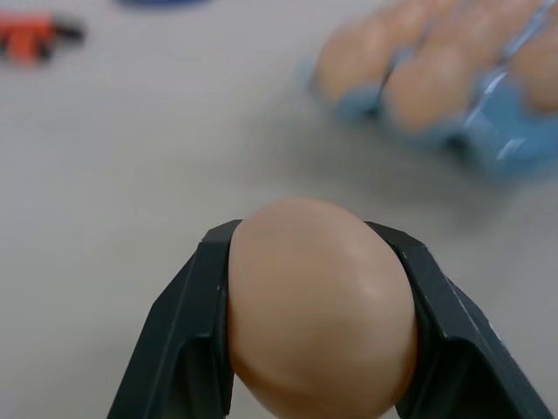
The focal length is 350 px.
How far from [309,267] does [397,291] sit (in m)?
0.016

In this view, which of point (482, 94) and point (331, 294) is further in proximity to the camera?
point (482, 94)

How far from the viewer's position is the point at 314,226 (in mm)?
68

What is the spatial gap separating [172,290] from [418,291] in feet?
0.149

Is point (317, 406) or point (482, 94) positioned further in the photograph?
point (482, 94)

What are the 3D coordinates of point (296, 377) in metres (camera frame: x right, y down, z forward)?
(0.003, 0.028, 0.058)

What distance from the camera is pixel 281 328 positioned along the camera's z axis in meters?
0.059

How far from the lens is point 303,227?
0.068 metres

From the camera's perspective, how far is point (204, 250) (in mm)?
72

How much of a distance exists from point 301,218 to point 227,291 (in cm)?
2.0

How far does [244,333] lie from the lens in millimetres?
61

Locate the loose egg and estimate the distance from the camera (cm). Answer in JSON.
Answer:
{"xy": [321, 307], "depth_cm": 5.8}

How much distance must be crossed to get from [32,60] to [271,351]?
33.1 cm

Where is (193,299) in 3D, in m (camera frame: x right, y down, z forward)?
(-0.015, 0.016, 0.061)

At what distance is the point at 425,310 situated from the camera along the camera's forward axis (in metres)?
0.061

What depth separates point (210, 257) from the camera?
0.228 ft

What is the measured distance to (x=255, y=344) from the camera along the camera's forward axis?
6.0 centimetres

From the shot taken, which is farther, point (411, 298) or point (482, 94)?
point (482, 94)

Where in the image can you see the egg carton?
(487, 123)
